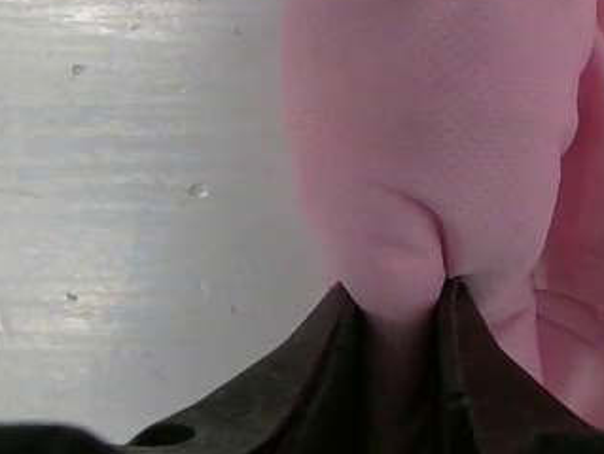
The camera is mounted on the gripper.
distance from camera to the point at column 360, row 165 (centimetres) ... 12.9
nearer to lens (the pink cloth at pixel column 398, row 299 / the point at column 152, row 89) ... pink cloth at pixel column 398, row 299
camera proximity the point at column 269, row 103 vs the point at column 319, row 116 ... point at column 319, row 116
